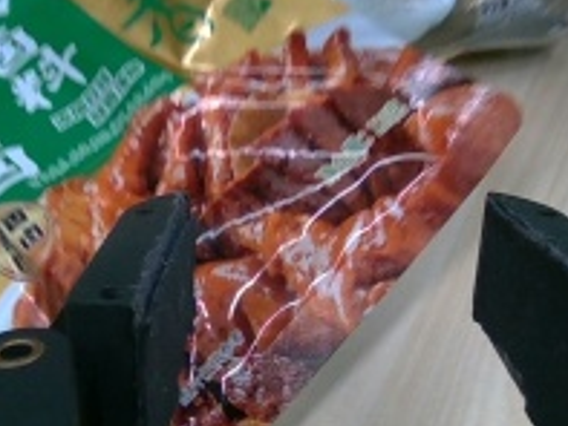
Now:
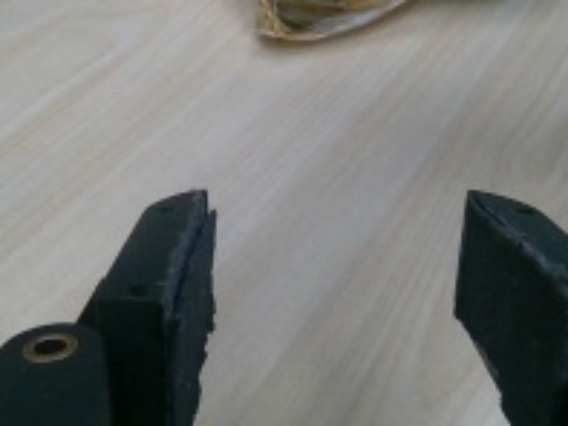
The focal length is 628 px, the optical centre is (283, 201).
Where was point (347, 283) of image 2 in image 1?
out of view
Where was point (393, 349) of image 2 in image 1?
out of view
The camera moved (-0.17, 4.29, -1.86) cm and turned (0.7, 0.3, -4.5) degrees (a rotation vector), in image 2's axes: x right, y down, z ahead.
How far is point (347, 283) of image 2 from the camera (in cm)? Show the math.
Match in image 1: out of view, so can't triangulate
Depth by eye ≈ 18.5 cm
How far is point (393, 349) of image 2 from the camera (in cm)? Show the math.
Match in image 1: out of view, so can't triangulate
Depth by eye ≈ 17.4 cm
